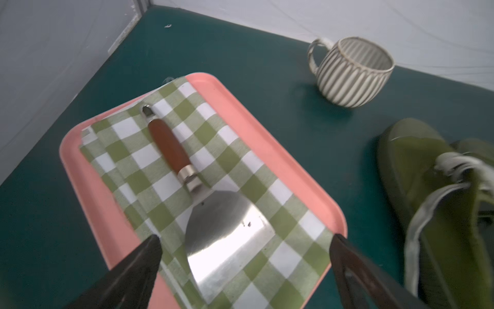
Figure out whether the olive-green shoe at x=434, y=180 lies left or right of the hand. Right.
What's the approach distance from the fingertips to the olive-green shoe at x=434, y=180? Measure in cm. 10.5 cm.
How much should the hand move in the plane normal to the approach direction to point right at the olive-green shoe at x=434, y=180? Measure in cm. Right by 22.7 cm, down by 3.5 cm.
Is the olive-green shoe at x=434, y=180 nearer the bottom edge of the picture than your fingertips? No.
